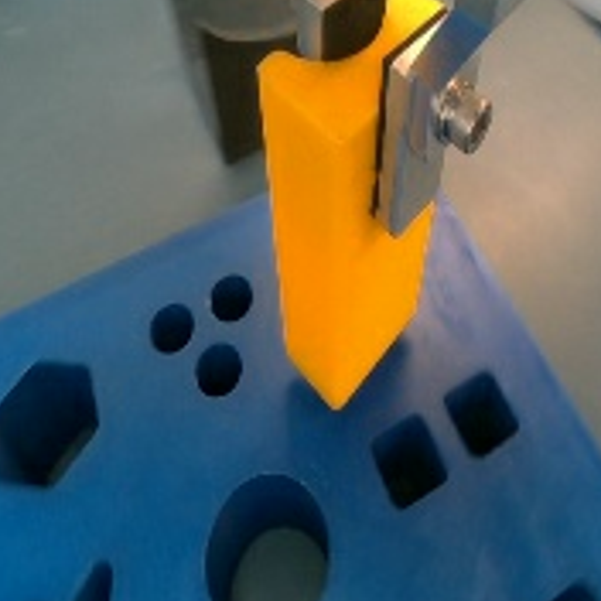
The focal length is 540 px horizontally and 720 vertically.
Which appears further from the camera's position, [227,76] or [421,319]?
[227,76]

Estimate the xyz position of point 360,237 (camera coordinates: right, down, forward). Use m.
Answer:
(0.017, -0.013, 0.147)

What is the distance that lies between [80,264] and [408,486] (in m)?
0.20

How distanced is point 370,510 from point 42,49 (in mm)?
352

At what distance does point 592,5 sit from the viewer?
0.210 ft

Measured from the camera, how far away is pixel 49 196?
1.087ft

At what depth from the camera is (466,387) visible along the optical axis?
21.1 centimetres

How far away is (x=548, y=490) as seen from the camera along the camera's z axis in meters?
0.19

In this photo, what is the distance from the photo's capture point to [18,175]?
1.117ft

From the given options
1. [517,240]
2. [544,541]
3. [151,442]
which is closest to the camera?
[544,541]

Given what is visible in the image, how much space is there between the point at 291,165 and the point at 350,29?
2.9 cm

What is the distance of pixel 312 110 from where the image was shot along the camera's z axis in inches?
4.81

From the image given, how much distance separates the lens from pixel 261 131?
330mm

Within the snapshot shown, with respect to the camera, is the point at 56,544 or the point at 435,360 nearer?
the point at 56,544

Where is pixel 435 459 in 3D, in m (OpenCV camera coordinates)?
(0.052, 0.045, 0.202)

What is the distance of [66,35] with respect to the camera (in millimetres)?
400

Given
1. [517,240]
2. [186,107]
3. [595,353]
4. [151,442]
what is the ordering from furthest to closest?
[186,107] → [517,240] → [595,353] → [151,442]

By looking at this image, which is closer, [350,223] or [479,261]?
[350,223]

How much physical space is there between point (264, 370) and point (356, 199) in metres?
0.09

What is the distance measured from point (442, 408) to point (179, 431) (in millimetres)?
101

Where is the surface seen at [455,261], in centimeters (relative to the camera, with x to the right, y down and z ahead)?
(6.9, -1.3, 23.4)

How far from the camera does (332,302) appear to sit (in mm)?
157

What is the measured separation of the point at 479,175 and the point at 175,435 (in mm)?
215
